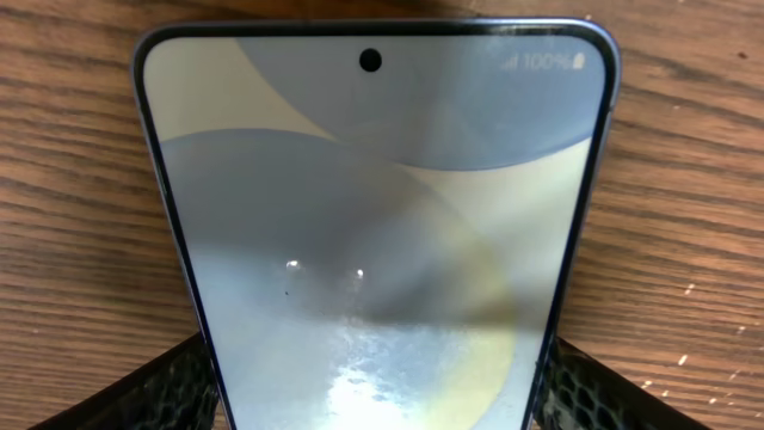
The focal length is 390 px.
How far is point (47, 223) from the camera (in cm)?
8.1
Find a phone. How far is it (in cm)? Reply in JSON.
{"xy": [375, 147], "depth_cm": 6.6}
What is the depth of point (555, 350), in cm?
8.6
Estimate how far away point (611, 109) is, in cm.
6.7
